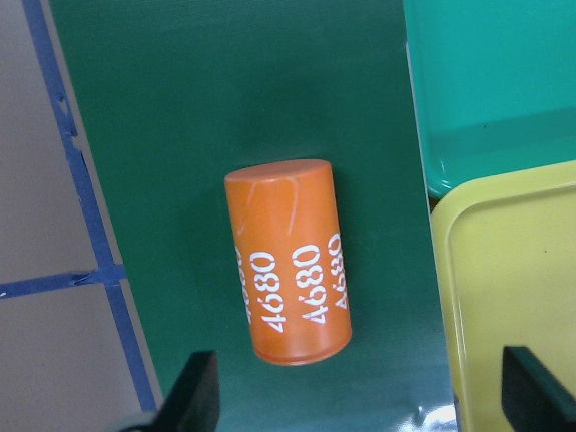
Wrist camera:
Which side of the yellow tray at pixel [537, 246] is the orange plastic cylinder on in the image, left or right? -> Left
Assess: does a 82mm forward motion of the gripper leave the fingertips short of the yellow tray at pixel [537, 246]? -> Yes
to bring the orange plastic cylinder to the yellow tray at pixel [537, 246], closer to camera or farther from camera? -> Farther
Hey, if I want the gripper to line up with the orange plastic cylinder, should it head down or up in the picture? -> Up
